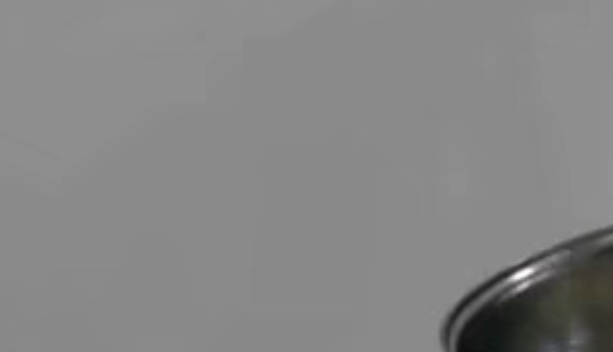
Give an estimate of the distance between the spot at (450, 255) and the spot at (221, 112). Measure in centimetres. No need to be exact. Around 24 cm.
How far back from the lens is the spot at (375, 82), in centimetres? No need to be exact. Around 68 cm.
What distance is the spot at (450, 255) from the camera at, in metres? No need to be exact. Around 0.69 m.
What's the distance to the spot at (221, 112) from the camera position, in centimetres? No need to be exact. Around 67 cm.
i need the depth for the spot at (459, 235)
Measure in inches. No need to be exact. Around 27 in.
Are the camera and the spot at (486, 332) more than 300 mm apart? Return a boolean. True
